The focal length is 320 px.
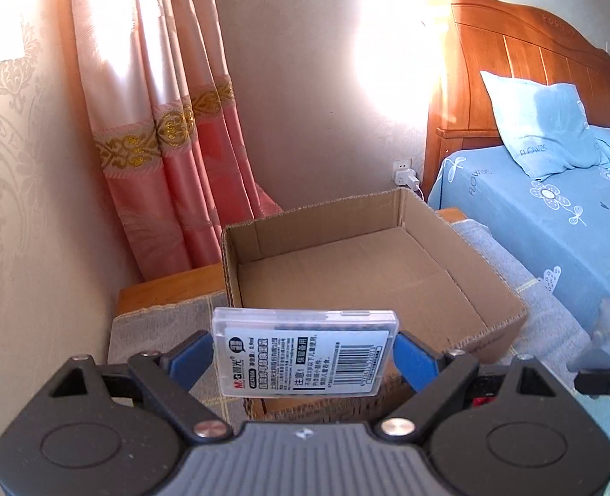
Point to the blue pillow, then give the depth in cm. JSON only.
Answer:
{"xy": [534, 126], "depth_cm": 86.3}

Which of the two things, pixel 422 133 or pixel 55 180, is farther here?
pixel 422 133

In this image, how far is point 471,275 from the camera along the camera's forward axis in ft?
1.02

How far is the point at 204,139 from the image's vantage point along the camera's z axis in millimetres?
593

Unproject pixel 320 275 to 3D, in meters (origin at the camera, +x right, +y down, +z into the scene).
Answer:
(0.019, 0.033, 0.386)

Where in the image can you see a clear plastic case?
(304, 351)

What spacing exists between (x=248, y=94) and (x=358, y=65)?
387mm

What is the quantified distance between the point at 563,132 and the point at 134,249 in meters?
1.45

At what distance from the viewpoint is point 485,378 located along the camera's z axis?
0.264 feet

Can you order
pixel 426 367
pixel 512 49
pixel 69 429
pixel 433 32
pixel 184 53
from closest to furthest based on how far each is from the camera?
pixel 69 429, pixel 426 367, pixel 184 53, pixel 433 32, pixel 512 49

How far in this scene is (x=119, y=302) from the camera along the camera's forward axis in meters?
0.39

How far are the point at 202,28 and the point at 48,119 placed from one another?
0.39 m

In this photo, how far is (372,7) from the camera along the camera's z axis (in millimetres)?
831

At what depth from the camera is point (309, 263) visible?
1.329 feet

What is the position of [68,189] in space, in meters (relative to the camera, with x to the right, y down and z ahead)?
(-0.300, -0.078, 0.319)

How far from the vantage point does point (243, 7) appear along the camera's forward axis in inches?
29.32

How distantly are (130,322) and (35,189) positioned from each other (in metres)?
0.20

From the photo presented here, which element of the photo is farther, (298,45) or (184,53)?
(298,45)

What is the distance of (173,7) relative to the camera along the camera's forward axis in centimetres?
39.4
